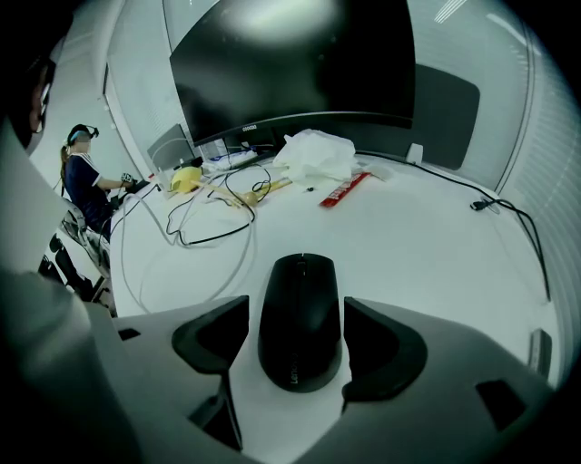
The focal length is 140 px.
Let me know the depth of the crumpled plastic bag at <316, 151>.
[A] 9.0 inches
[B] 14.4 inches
A
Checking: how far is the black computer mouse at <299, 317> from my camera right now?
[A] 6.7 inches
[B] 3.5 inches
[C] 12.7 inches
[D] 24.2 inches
B
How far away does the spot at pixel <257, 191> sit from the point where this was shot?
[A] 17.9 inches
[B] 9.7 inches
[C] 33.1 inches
B
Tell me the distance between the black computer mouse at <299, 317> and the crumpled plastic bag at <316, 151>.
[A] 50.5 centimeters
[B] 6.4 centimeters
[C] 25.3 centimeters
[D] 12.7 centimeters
C
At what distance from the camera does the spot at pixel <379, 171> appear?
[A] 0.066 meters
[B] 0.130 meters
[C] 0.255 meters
C
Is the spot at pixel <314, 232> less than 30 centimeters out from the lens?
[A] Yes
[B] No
A
